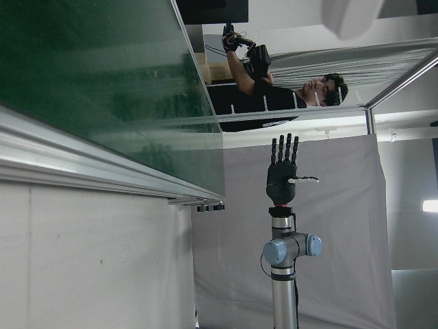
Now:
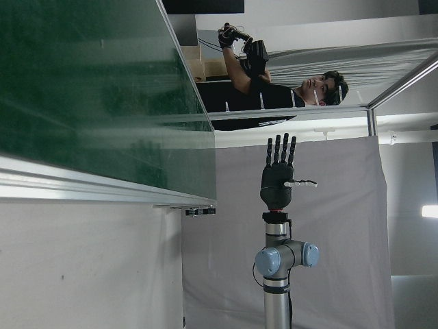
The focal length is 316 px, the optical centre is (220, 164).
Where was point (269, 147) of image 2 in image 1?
[273, 146]
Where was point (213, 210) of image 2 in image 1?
[223, 206]
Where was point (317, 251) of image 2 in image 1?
[320, 242]
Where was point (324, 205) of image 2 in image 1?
[326, 200]
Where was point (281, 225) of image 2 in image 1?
[286, 219]
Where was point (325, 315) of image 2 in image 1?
[329, 304]
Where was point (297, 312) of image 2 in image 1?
[302, 302]
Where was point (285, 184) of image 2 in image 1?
[289, 180]
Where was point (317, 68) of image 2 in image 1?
[318, 69]
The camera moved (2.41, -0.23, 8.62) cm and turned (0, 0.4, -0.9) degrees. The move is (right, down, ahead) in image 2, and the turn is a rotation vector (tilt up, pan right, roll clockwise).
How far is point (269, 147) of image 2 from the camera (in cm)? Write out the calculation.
In image 1: (273, 146)
Lens distortion: small
Corrected for the turn = (273, 146) rotated by (0, -0.4, 0.9) degrees = (271, 147)
Disparity in x = 271 - 269 = 2 px, too small to triangulate
Estimated depth ≈ 116.9 cm
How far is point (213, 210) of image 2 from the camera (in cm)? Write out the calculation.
In image 1: (223, 206)
Lens distortion: small
Corrected for the turn = (223, 206) rotated by (0, -0.4, 0.9) degrees = (220, 206)
Disparity in x = 220 - 213 = 7 px, too small to triangulate
Estimated depth ≈ 122.6 cm
